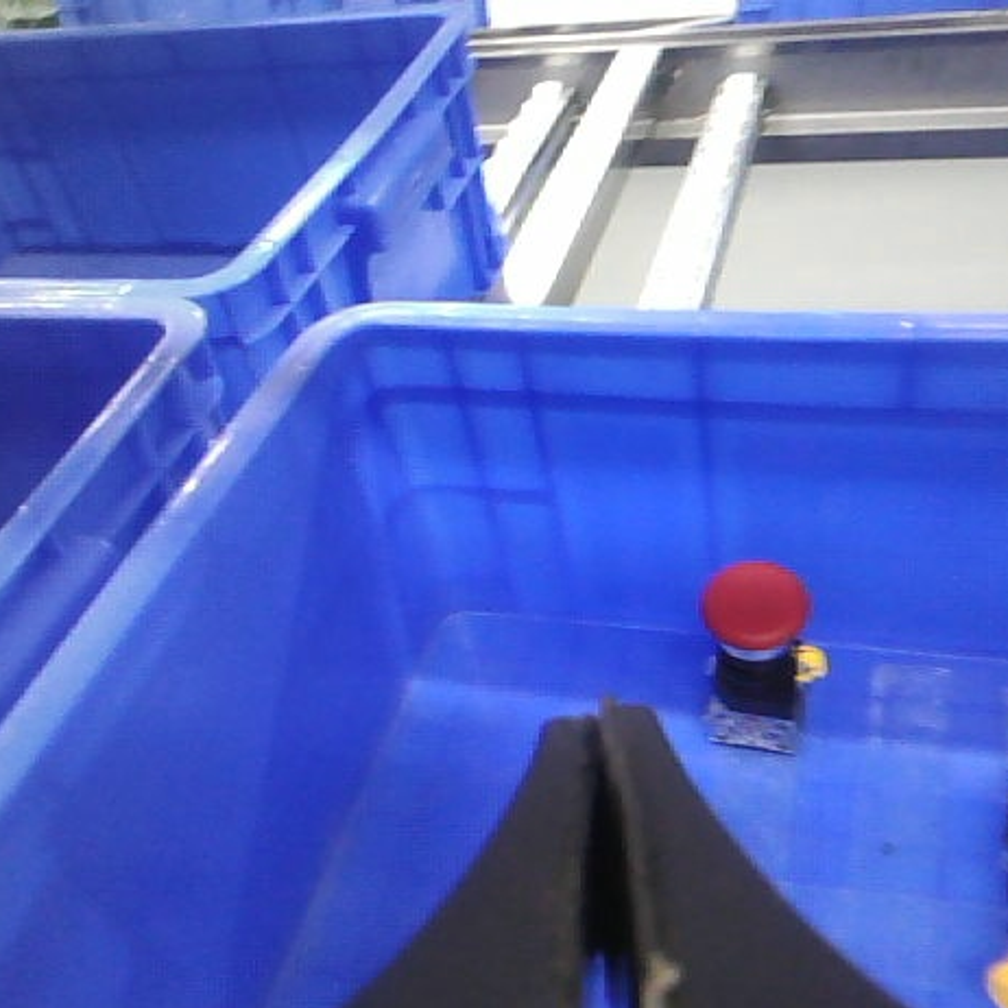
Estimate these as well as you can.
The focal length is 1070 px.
The estimated width of the red button near (753, 598) is 3.6 cm.
The blue crate near (452, 535) lies at roughly 44.6 cm from the camera.
The camera sees the red button near (753, 598) at a depth of 36.8 cm.
